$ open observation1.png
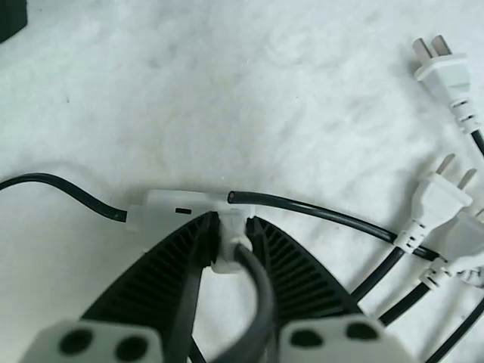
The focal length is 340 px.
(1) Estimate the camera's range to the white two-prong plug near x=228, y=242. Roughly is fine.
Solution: 123 millimetres
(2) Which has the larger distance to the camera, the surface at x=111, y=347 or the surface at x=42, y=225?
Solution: the surface at x=42, y=225
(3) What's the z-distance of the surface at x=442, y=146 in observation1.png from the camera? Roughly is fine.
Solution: 176 millimetres
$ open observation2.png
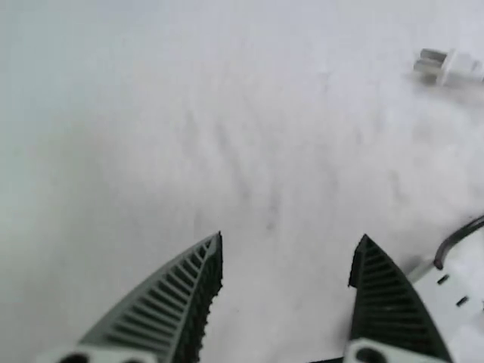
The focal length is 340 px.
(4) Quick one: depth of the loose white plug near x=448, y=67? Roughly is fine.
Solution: 201 millimetres
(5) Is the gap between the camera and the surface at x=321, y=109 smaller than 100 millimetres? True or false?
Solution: false
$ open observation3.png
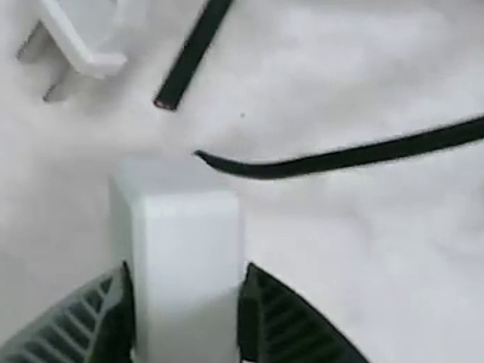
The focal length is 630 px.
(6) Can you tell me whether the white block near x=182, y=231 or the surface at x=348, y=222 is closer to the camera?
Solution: the white block near x=182, y=231
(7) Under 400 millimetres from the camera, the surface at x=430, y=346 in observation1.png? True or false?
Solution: true
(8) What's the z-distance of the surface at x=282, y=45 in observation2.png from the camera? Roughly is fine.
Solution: 236 millimetres
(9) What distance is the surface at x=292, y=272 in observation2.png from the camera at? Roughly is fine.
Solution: 190 millimetres
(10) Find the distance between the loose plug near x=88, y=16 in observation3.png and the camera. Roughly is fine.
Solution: 132 millimetres
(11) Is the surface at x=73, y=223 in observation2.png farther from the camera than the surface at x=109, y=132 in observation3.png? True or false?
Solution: true
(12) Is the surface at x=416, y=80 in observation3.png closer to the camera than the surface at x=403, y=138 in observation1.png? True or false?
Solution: true
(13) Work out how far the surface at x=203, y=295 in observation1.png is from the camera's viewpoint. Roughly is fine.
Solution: 164 millimetres
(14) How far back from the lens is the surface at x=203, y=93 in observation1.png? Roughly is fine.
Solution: 172 millimetres
